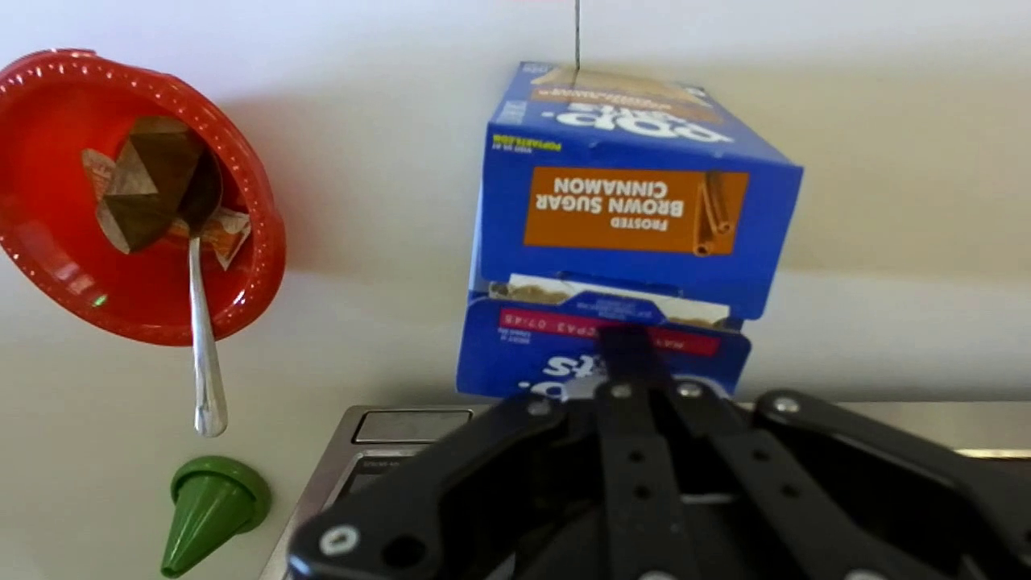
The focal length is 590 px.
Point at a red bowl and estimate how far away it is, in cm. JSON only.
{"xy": [56, 210], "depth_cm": 31.0}
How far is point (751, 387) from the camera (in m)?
0.363
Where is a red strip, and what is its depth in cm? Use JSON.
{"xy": [544, 322], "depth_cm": 17.8}
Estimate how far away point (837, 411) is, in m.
0.119
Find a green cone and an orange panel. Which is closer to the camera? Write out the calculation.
Green cone: at (215, 506), depth ≈ 41.2 cm
Orange panel: at (636, 210), depth ≈ 16.3 cm
Compare the depths: 16.3 < 41.2
Answer: orange panel
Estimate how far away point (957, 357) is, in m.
0.342
